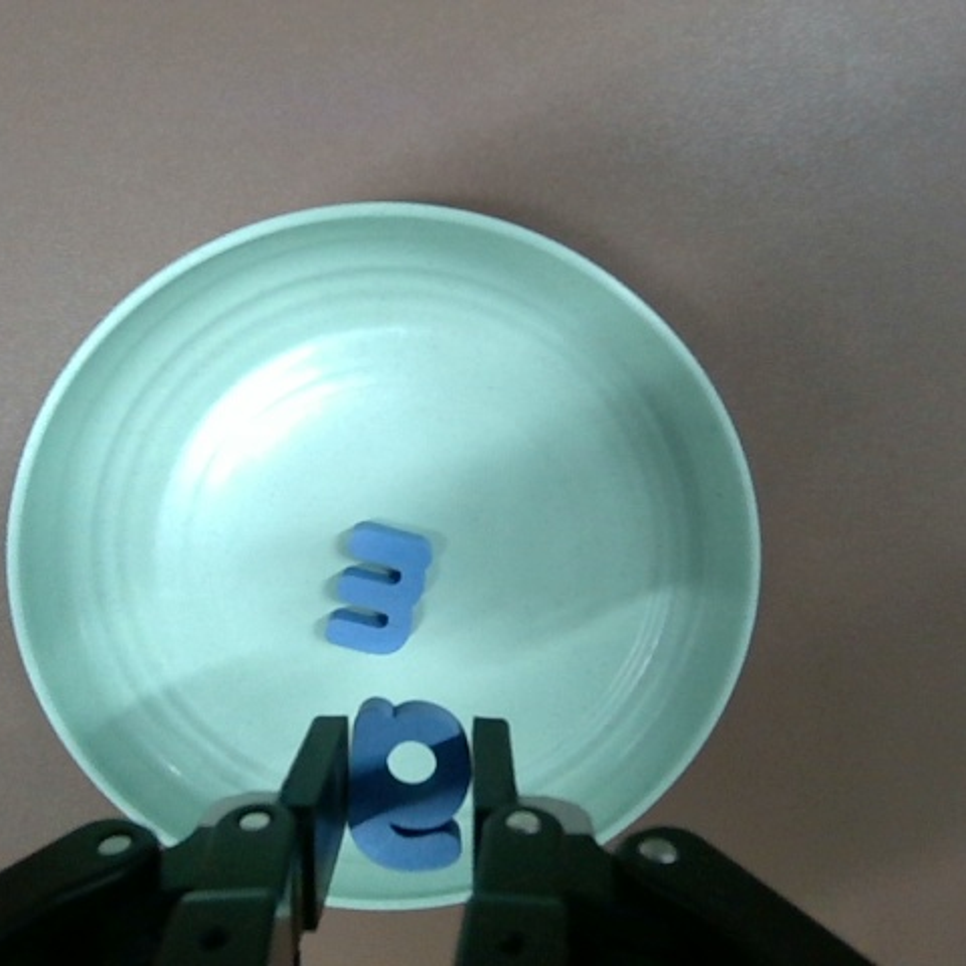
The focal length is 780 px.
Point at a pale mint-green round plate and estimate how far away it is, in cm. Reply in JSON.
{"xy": [172, 403], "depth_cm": 20.9}
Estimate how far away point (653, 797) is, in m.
0.23
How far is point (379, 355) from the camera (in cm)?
21.2
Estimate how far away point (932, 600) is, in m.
0.24
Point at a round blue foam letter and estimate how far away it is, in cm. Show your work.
Location: (403, 791)
Edge pixels: (406, 870), (412, 701)
Size in the image = √((412 - 406)² + (870 - 701)²) = 169 px
True size ≈ 3.2 cm
Distance from the camera = focal length × true size / size in the image = 780 × 3.2 / 169 = 14.8 cm
